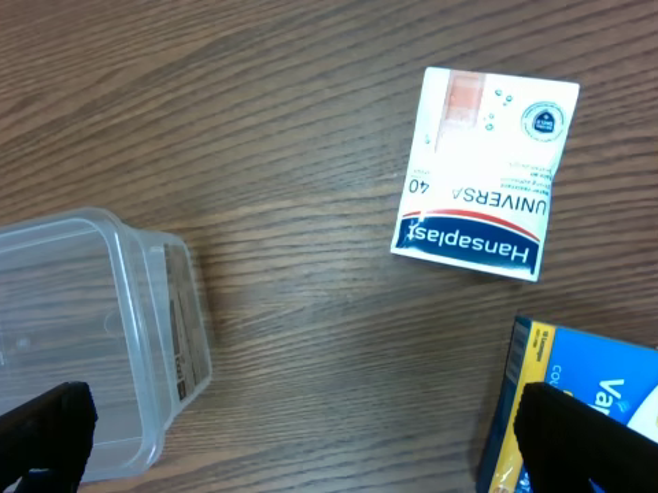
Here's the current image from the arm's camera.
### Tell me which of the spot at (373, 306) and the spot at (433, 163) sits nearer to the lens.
The spot at (433, 163)

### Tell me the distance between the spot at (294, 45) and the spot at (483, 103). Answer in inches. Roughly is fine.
5 inches

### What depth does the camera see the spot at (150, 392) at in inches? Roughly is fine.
8 inches

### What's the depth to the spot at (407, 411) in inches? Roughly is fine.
11 inches

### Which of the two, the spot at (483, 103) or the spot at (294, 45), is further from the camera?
The spot at (294, 45)

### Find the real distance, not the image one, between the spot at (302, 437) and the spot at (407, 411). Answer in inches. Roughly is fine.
3 inches

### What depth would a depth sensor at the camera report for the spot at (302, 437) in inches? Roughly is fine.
12 inches

